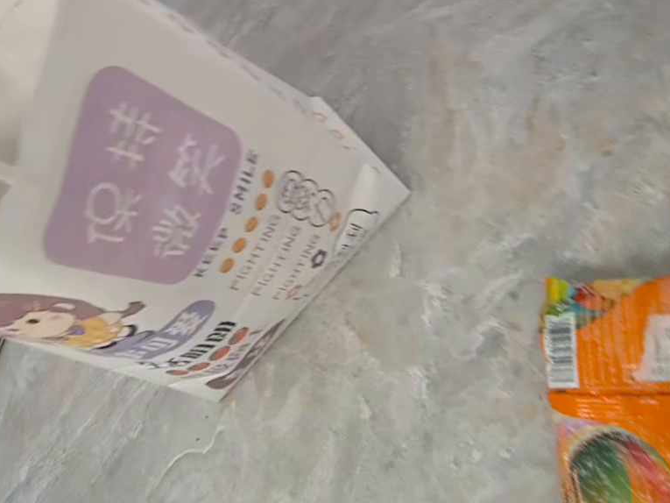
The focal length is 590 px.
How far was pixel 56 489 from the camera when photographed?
20.92 inches

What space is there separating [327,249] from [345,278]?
0.222 feet

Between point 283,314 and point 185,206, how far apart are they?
14.6 cm

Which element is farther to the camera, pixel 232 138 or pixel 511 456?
pixel 511 456

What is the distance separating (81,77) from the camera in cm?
19.7

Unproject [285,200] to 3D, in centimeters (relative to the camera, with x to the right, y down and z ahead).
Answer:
(-2.8, -2.6, 31.2)

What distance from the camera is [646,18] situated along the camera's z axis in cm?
37.7

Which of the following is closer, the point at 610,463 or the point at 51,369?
the point at 610,463

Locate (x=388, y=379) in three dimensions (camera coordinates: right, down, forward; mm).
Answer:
(33, 78, 396)

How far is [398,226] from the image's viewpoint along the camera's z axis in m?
0.422

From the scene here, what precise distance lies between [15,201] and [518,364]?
28.1cm

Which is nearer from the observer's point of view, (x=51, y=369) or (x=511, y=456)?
(x=511, y=456)

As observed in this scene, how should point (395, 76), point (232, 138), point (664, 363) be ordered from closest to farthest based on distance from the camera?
point (232, 138), point (664, 363), point (395, 76)

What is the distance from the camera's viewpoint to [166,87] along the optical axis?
228mm

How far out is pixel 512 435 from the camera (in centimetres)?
35.0

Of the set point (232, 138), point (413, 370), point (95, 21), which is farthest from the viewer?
point (413, 370)

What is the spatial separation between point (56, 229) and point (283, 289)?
16.4cm

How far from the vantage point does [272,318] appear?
1.222ft

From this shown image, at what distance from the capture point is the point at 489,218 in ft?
1.283

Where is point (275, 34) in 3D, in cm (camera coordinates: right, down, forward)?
(-5.9, -19.1, 54.1)

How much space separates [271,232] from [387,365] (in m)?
0.135

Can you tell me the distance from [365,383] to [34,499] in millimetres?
356

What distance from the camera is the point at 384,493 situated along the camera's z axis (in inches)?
14.85
